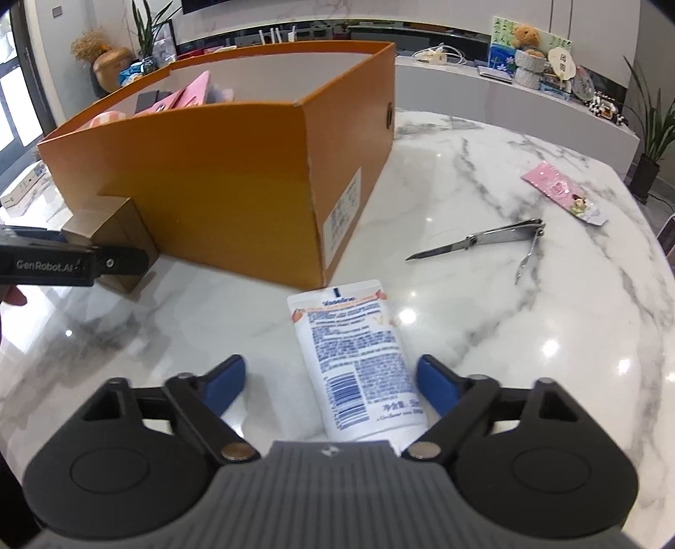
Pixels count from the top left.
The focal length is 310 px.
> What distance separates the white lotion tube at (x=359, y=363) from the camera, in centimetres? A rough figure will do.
The camera is 14 centimetres from the white lotion tube at (x=359, y=363).
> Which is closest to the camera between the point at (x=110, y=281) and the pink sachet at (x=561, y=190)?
Should be the point at (x=110, y=281).
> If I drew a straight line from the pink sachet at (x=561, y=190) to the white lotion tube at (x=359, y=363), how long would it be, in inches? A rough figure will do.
Close to 12 inches.
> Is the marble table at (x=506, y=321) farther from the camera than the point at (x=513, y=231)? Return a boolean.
False
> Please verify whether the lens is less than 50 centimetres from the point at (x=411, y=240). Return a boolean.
True
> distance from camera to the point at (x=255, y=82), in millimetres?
About 297 millimetres.
